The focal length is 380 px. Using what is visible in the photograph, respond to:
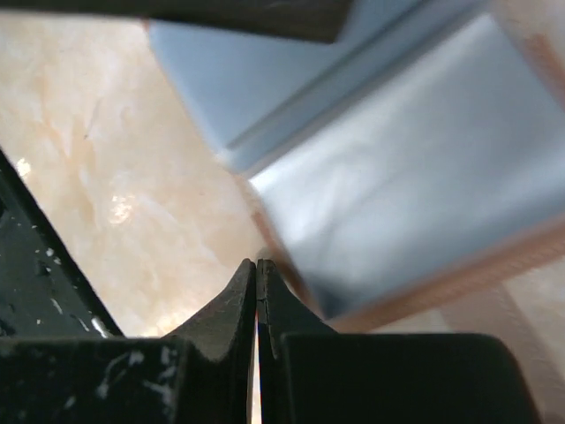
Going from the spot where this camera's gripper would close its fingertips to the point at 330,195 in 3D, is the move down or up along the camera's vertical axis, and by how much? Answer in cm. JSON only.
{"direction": "up", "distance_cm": 2.7}

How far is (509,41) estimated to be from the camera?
0.358ft

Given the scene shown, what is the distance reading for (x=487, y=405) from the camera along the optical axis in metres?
0.03

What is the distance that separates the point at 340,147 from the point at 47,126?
14.7 centimetres

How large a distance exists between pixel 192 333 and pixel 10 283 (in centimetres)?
18.6

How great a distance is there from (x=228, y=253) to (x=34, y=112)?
0.12m

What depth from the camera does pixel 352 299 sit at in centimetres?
13.6

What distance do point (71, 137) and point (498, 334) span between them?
0.19 m

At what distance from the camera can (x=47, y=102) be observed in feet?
0.59

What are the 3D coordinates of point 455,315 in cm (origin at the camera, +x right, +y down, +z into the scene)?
(5.9, 3.5, 13.0)

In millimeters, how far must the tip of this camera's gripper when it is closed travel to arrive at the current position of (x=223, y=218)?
25

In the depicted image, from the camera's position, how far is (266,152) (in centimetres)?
13.5

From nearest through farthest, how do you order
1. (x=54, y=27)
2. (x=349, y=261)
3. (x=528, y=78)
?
(x=528, y=78), (x=349, y=261), (x=54, y=27)

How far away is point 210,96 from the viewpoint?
0.433 ft

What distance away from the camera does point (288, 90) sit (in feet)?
0.40

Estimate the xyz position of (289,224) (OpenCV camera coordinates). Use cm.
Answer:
(0.2, 0.5, 13.9)

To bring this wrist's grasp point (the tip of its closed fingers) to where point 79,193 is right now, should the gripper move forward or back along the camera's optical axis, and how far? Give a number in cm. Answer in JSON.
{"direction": "forward", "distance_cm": 3.3}

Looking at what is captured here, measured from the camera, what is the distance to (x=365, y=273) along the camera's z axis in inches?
5.19

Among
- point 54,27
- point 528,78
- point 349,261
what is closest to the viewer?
point 528,78

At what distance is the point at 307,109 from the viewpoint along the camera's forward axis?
0.12 metres

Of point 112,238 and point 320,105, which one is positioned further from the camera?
point 112,238

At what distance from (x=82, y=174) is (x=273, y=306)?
0.435 feet

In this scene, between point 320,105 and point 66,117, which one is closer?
point 320,105

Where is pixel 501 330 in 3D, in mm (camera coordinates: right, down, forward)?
(72, 39, 126)

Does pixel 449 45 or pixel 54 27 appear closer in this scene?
pixel 449 45

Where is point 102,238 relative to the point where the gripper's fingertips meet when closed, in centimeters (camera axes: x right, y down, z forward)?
(-7.8, -0.9, 3.2)

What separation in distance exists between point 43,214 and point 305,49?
0.16 m
